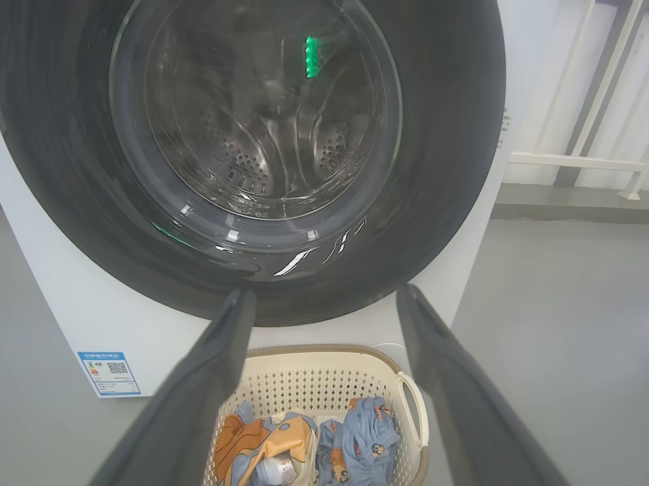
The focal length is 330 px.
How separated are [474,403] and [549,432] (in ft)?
2.26

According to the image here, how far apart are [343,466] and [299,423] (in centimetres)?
8.2

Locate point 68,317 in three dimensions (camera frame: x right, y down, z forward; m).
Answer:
(-0.356, 0.104, 0.459)

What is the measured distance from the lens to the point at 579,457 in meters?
0.51

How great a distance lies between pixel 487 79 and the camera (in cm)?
31.1

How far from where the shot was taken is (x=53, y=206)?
0.35 metres

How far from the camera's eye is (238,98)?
0.39 meters

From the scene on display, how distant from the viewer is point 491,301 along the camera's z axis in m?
0.88

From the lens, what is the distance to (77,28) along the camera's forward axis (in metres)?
0.29

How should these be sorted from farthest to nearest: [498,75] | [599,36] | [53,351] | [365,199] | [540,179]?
[540,179], [599,36], [53,351], [365,199], [498,75]

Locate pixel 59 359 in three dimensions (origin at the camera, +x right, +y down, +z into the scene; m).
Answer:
(-0.514, 0.226, 0.632)

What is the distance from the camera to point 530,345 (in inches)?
29.19

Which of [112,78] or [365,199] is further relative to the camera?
[365,199]

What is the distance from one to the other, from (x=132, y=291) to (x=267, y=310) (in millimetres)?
184

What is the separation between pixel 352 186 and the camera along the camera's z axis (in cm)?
43.6

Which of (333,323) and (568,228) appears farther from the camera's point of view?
(568,228)

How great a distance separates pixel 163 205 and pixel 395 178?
27.9cm

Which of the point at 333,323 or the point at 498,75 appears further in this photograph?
the point at 333,323

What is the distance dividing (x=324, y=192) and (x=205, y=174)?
0.504 feet

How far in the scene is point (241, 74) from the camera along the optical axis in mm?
373

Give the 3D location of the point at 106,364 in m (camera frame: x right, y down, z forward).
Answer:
(-0.339, 0.190, 0.510)

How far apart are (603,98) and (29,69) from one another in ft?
5.73

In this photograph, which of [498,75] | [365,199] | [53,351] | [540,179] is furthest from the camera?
[540,179]
